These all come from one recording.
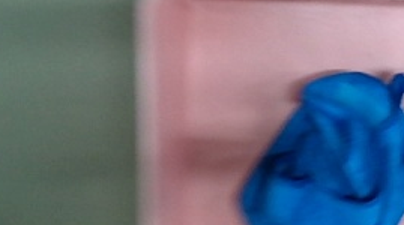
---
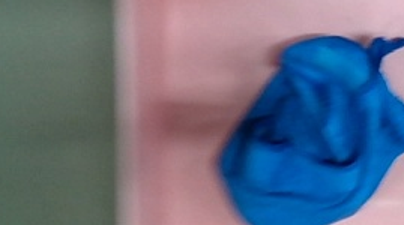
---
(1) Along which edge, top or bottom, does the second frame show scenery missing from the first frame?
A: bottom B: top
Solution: A: bottom
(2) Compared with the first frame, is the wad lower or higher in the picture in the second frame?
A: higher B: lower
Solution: A: higher
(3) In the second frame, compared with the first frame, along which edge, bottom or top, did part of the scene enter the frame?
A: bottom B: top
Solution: A: bottom
